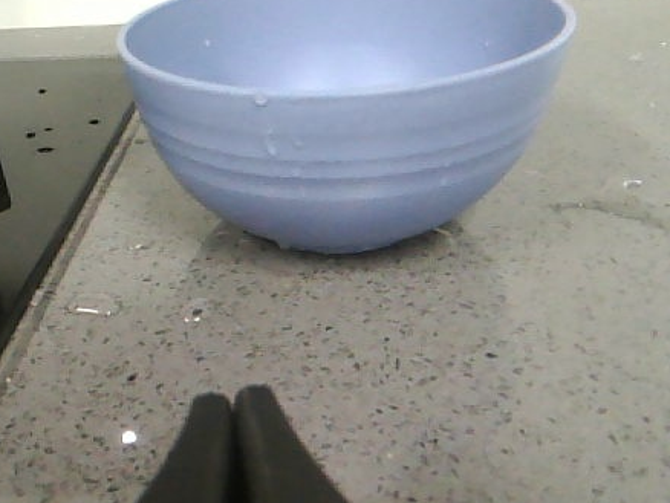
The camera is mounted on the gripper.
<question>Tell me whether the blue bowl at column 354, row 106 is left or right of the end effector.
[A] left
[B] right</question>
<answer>B</answer>
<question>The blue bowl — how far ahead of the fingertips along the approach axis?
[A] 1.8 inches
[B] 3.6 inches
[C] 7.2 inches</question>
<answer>B</answer>
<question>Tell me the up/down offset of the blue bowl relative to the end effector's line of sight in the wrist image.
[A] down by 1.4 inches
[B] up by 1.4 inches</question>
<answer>B</answer>
